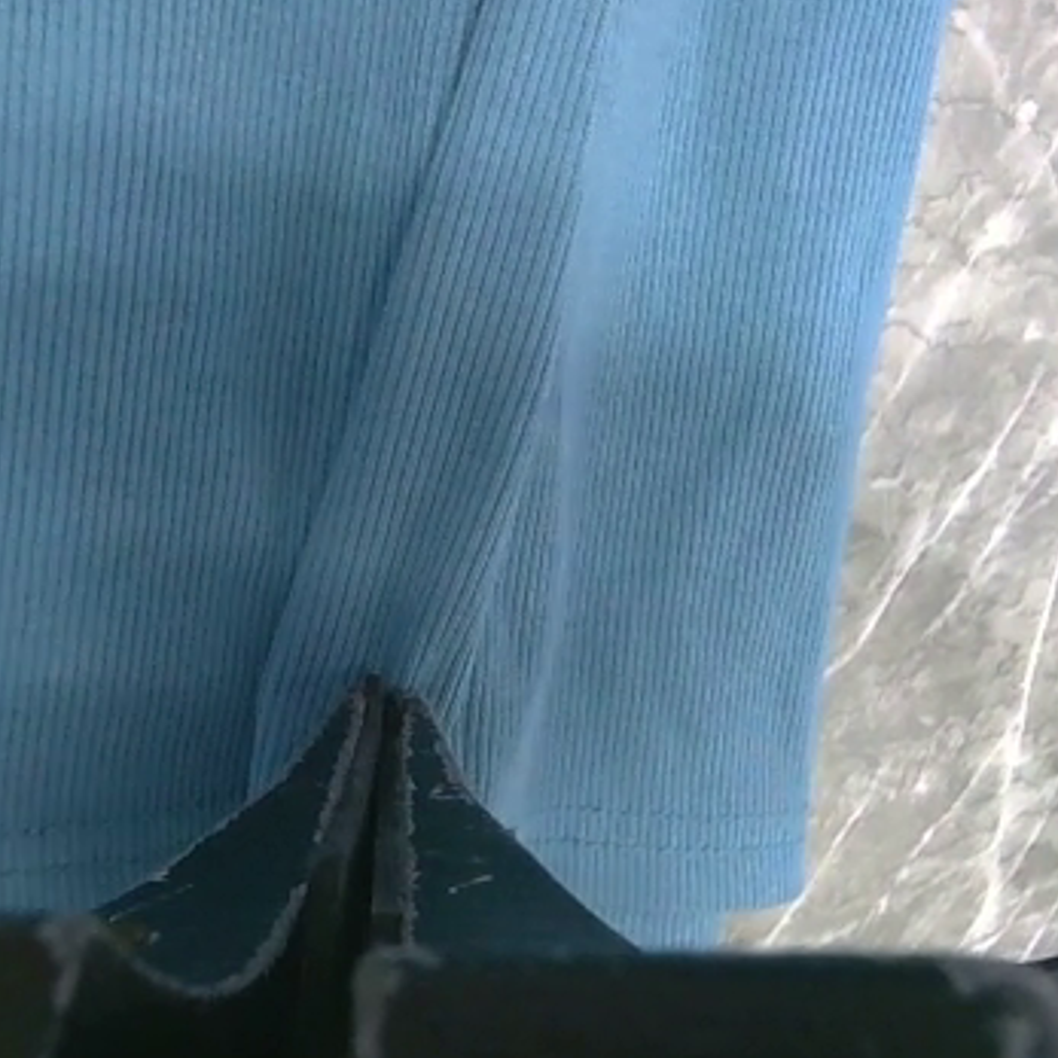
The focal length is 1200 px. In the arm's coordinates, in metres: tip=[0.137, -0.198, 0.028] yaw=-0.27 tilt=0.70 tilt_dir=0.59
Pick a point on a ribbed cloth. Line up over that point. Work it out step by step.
Ribbed cloth: pixel (190, 278)
Spot straight below the gripper: (341, 673)
Gap right in the image ~ -0.018 m
Gap up in the image ~ 0.053 m
Image right, in the arm's axes = (cos(yaw), sin(yaw)) = (cos(-0.27), sin(-0.27)) = (0.964, -0.267)
Image up, in the arm's axes = (-sin(yaw), cos(yaw)) = (0.267, 0.964)
Move = gap right * image right + gap up * image up = -0.018 * (0.964, -0.267) + 0.053 * (0.267, 0.964) = (-0.003, 0.056) m
Target = tip + move = (0.137, -0.198) + (-0.003, 0.056) = (0.134, -0.142) m
Distance to move = sqrt((-0.003)**2 + 0.056**2) = 0.056 m
Lined up to begin with (within 0.02 m)? 0.056 >= 0.02, so no
